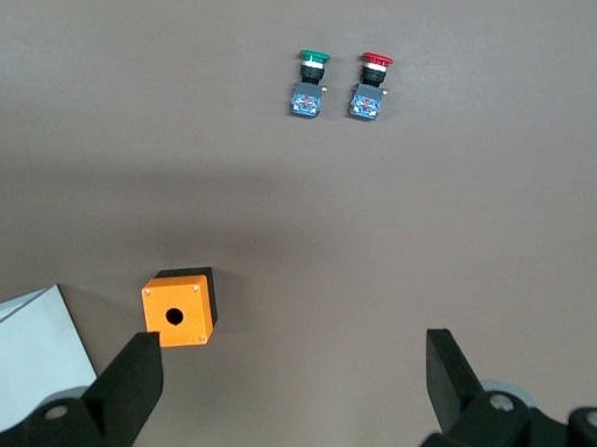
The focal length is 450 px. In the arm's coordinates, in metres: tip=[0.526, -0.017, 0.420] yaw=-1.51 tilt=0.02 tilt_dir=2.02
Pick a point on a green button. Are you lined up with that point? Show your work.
Green button: at (308, 84)
Going straight down, the gripper lands at: (318, 179)
Error right in the picture ≈ -0.010 m
Error up in the picture ≈ 0.121 m
Picture right, in the arm's axes = (cos(yaw), sin(yaw)) = (cos(-1.51), sin(-1.51)) = (0.061, -0.998)
Picture up, in the arm's axes = (-sin(yaw), cos(yaw)) = (0.998, 0.061)
Move = error right × picture right + error up × picture up = -0.010 × (0.061, -0.998) + 0.121 × (0.998, 0.061) = (0.120, 0.017) m
New position = tip + move = (0.526, -0.017) + (0.120, 0.017) = (0.646, 0.000) m
Distance to move = √(0.120² + 0.017²) = 0.121 m
Lined up (within 0.02 m)? 0.121 ≥ 0.02, so no
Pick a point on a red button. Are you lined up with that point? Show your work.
Red button: at (370, 86)
Going straight down, the gripper lands at: (318, 179)
Error right in the picture ≈ 0.065 m
Error up in the picture ≈ 0.116 m
Picture right, in the arm's axes = (cos(yaw), sin(yaw)) = (cos(-1.51), sin(-1.51)) = (0.061, -0.998)
Picture up, in the arm's axes = (-sin(yaw), cos(yaw)) = (0.998, 0.061)
Move = error right × picture right + error up × picture up = 0.065 × (0.061, -0.998) + 0.116 × (0.998, 0.061) = (0.120, -0.058) m
New position = tip + move = (0.526, -0.017) + (0.120, -0.058) = (0.646, -0.075) m
Distance to move = √(0.120² + (-0.058)²) = 0.133 m
Lined up (within 0.02 m)? 0.133 ≥ 0.02, so no
